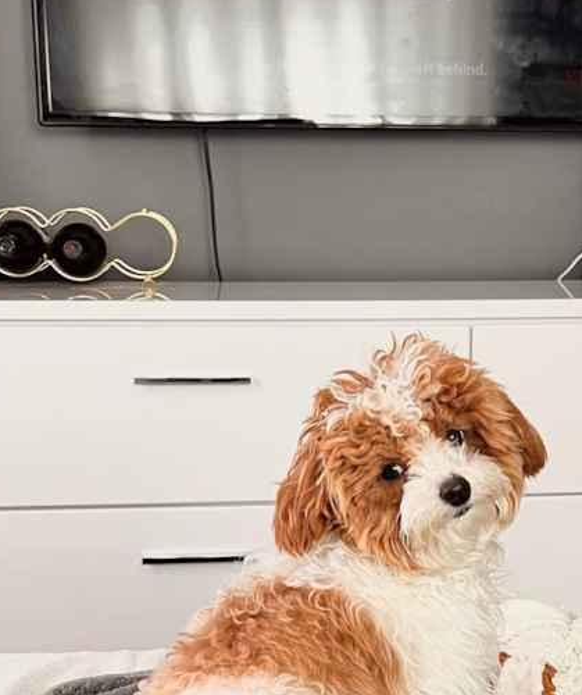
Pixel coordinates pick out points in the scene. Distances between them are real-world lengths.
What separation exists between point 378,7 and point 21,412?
1155 mm

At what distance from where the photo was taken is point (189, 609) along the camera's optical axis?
226 centimetres

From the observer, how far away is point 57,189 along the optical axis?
9.02ft

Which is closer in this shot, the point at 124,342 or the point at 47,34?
the point at 124,342

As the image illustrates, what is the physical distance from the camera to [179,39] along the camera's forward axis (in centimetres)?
263

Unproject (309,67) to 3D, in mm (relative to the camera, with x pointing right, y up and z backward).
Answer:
(41, 599, -2643)

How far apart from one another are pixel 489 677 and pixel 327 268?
1711mm

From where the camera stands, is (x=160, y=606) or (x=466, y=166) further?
(x=466, y=166)

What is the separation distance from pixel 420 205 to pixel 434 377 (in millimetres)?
1781

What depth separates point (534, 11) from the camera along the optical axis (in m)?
2.64

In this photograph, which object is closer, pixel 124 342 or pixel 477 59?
pixel 124 342

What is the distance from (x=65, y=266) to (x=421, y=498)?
1.65 meters

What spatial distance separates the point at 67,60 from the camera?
2632mm

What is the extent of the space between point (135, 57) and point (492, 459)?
1.80 metres

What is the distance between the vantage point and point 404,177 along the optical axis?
9.05 ft

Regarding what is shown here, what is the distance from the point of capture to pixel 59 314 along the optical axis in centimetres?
220

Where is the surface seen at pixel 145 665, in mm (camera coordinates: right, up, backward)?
(-182, -398, -1516)

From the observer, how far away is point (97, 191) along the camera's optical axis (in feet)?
9.02

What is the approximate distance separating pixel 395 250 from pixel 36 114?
84 cm

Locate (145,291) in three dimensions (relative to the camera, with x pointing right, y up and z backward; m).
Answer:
(-0.28, 0.11, -2.36)

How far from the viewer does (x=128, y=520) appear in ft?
7.38
